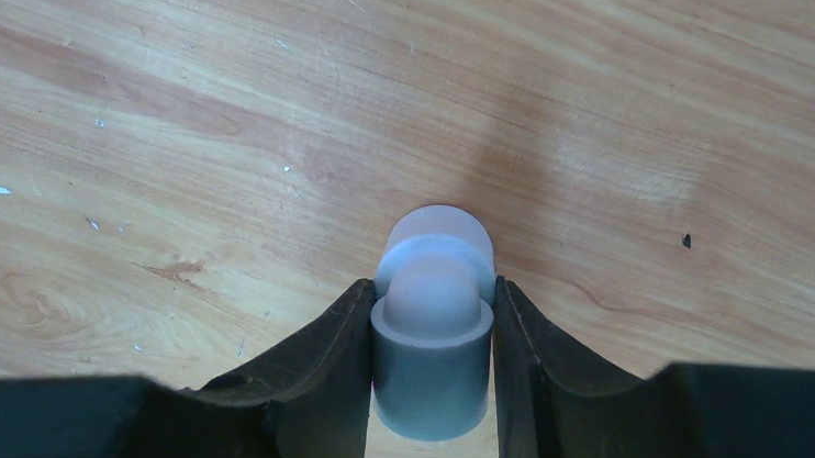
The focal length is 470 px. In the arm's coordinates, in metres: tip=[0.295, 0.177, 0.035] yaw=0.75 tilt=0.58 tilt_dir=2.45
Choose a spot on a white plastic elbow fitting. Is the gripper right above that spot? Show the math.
White plastic elbow fitting: pixel (433, 367)
Spot straight below the gripper: (413, 288)
Gap right in the picture ≈ 0.009 m
Gap up in the picture ≈ -0.006 m
Picture right, in the arm's axes = (cos(yaw), sin(yaw)) = (cos(0.75), sin(0.75)) = (0.732, 0.682)
Picture up, in the arm's axes = (-sin(yaw), cos(yaw)) = (-0.682, 0.732)
Move = gap right × picture right + gap up × picture up = 0.009 × (0.732, 0.682) + (-0.006) × (-0.682, 0.732) = (0.011, 0.002) m
Target = tip + move = (0.295, 0.177) + (0.011, 0.002) = (0.306, 0.179) m
Distance to move = √(0.011² + 0.002²) = 0.011 m
Lined up (within 0.02 m)? 0.011 < 0.02, so yes
